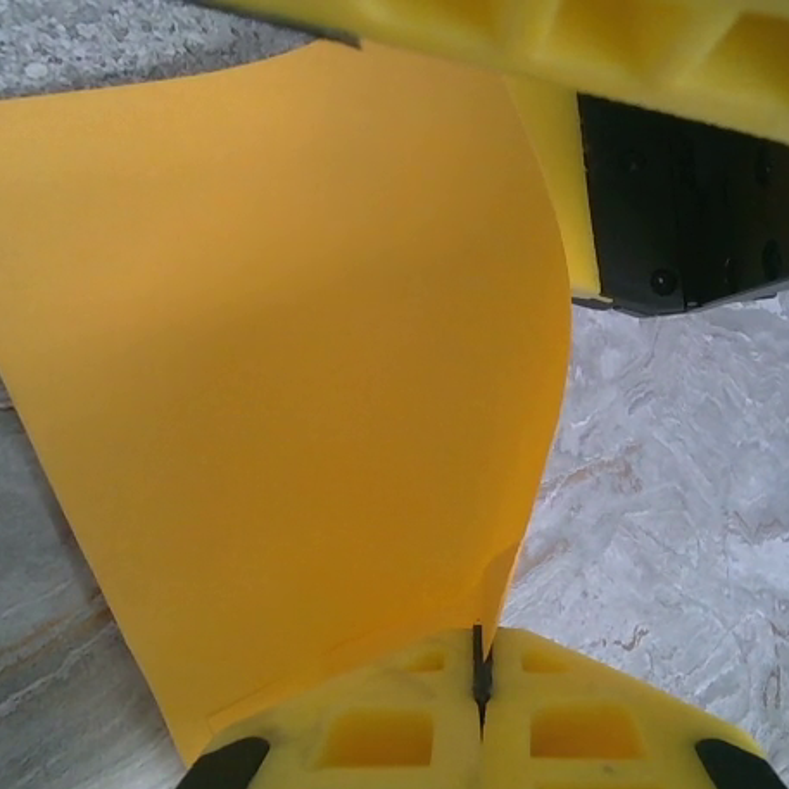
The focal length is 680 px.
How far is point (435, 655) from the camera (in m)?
0.081
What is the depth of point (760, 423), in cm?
26.9
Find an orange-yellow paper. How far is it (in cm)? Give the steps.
Position in the image: (265, 292)
Endpoints: (34, 444), (552, 215)
Apparent span = sqrt((552 - 34)^2 + (444 - 215)^2) = 566 px
True span: about 10.4 cm
Depth = focal length * true span / apparent span = 680 * 10.4 / 566 = 12.5 cm
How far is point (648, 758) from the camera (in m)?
0.060
